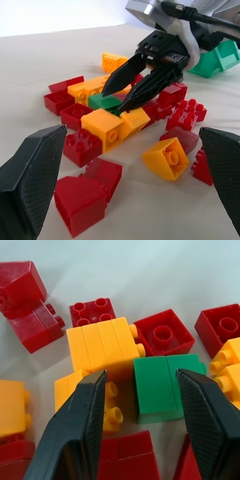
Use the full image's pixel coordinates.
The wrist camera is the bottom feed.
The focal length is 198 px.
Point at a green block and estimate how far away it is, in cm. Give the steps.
Position in the image: (165, 387)
Edge pixels: (168, 356), (174, 420)
Span in the image = √((174 − 168)² + (420 − 356)²) = 64 px
Physical span ≈ 3.6 cm
Distance = focal length × physical span / span in the image = 198 × 3.6 / 64 = 11.1 cm
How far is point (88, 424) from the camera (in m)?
0.061
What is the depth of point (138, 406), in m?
0.102
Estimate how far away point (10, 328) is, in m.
0.148
